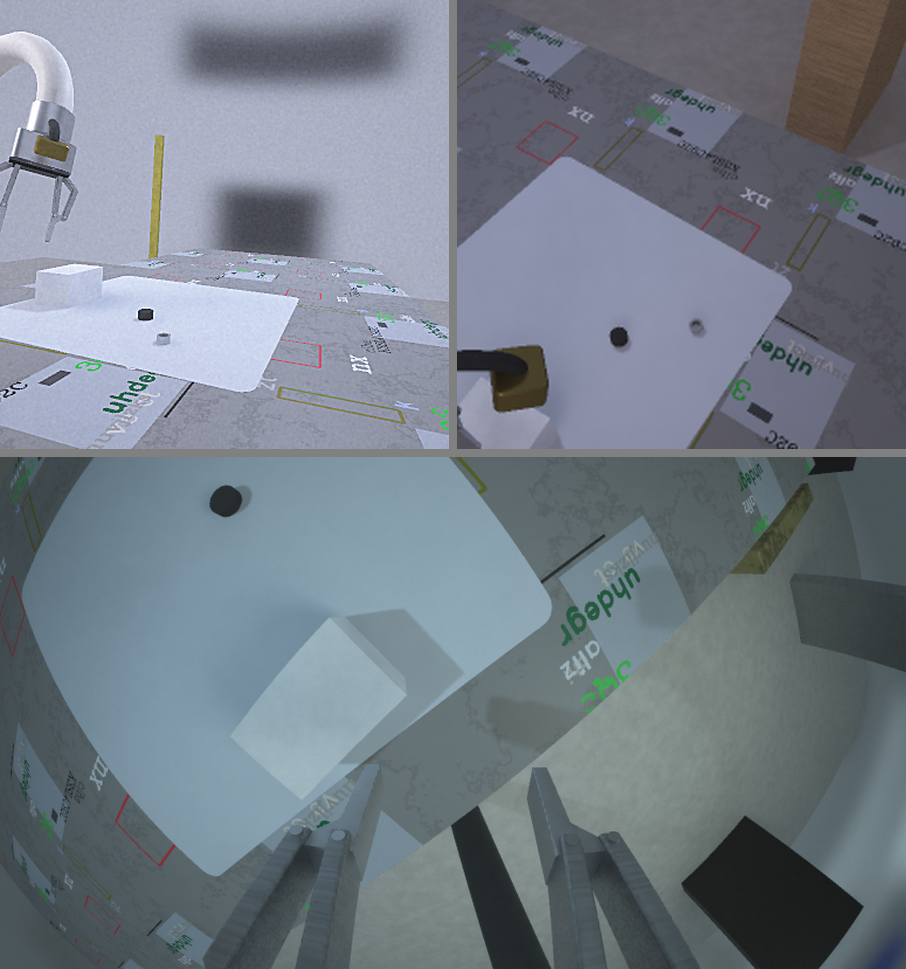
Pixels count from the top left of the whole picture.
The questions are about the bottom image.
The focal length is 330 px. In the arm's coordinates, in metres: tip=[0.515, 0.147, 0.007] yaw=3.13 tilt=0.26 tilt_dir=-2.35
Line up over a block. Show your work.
Block: pixel (320, 706)
Spot straight below the gripper: (430, 713)
Error right in the picture ≈ -0.065 m
Error up in the picture ≈ 0.021 m
Picture right, in the arm's axes = (cos(yaw), sin(yaw)) = (cos(3.13), sin(3.13)) = (-1.000, 0.012)
Picture up, in the arm's axes = (-sin(yaw), cos(yaw)) = (-0.012, -1.000)
Move = error right × picture right + error up × picture up = -0.065 × (-1.000, 0.012) + 0.021 × (-0.012, -1.000) = (0.065, -0.022) m
New position = tip + move = (0.515, 0.147) + (0.065, -0.022) = (0.580, 0.125) m
Distance to move = √(0.065² + (-0.022)²) = 0.069 m
Lined up already (within 0.02 m)? 0.069 ≥ 0.02, so no
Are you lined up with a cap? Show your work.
Cap: pixel (226, 501)
Spot straight below the gripper: (430, 713)
Error right in the picture ≈ -0.142 m
Error up in the picture ≈ 0.157 m
Picture right, in the arm's axes = (cos(yaw), sin(yaw)) = (cos(3.13), sin(3.13)) = (-1.000, 0.012)
Picture up, in the arm's axes = (-sin(yaw), cos(yaw)) = (-0.012, -1.000)
Move = error right × picture right + error up × picture up = -0.142 × (-1.000, 0.012) + 0.157 × (-0.012, -1.000) = (0.140, -0.159) m
New position = tip + move = (0.515, 0.147) + (0.140, -0.159) = (0.655, -0.012) m
Distance to move = √(0.140² + (-0.159)²) = 0.212 m
Lined up (within 0.02 m)? 0.212 ≥ 0.02, so no
